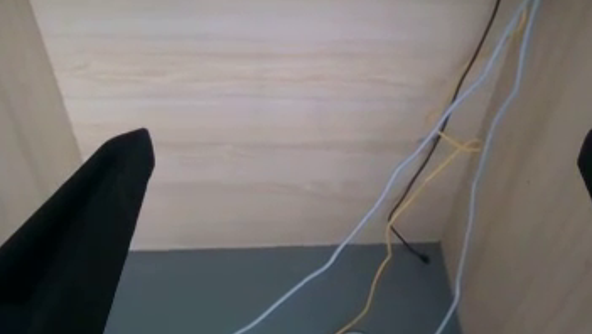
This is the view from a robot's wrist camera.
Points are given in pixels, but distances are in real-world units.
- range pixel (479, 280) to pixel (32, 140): 78 cm
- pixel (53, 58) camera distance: 87 cm
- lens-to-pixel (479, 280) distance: 103 cm
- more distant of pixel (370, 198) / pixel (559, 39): pixel (370, 198)
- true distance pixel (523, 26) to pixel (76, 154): 76 cm
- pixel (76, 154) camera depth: 99 cm
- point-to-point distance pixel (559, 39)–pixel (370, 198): 50 cm
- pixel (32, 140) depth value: 82 cm
